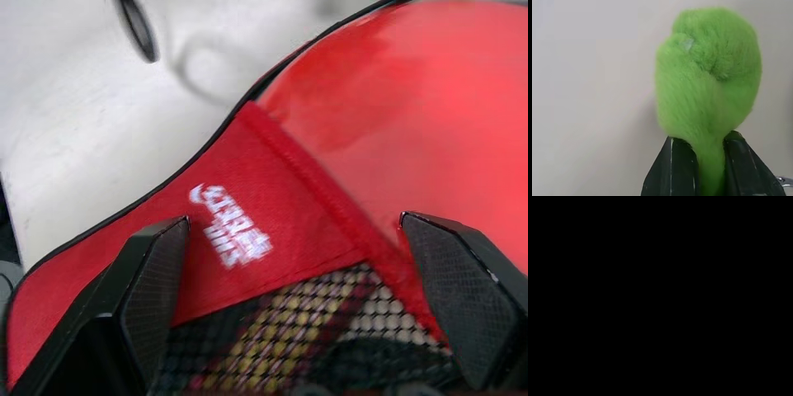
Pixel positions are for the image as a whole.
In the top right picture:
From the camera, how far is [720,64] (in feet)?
0.266

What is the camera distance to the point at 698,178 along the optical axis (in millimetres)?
66

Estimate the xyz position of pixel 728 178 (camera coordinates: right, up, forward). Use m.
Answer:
(0.018, -0.022, 0.067)

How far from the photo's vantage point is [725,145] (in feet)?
0.252

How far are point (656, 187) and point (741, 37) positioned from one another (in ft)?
0.174

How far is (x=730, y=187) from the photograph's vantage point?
0.215 feet

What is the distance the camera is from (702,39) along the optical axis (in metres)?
0.081

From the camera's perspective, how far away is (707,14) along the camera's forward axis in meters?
0.084

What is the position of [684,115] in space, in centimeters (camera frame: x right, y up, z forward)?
(0.7, -0.5, 7.6)

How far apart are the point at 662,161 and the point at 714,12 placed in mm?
51

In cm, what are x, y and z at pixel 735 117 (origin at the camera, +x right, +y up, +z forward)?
(2.3, -0.6, 8.1)

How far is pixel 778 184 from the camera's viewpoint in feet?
0.215

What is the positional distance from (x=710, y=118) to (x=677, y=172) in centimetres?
2.0

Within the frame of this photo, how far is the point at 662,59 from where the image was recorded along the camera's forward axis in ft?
0.278

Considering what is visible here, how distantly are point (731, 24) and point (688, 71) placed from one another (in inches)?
0.82

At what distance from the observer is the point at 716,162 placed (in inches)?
2.83

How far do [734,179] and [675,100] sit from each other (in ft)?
0.094
